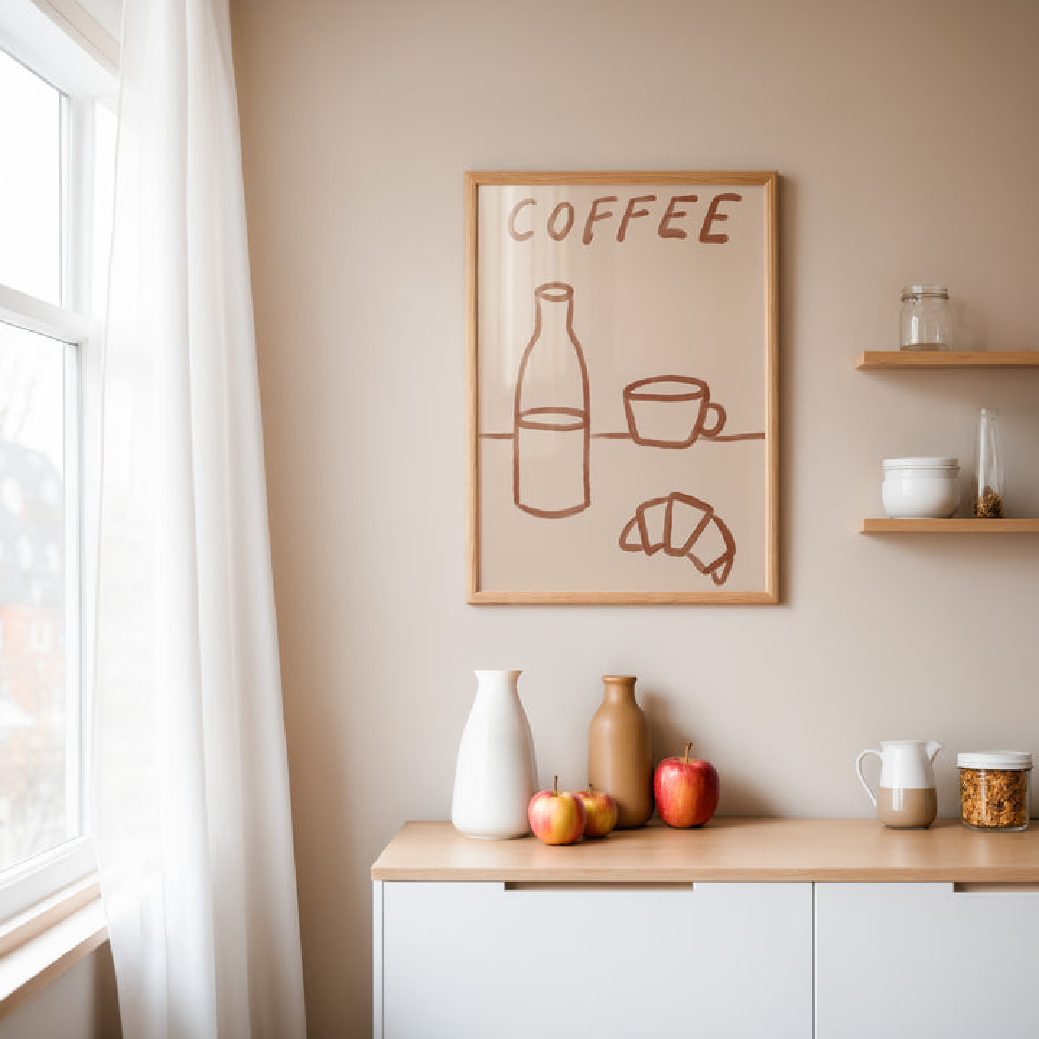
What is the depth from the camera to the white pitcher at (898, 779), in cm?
194.0
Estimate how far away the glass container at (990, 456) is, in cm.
202.5
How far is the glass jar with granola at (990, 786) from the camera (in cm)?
192.7
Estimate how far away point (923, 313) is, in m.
2.018
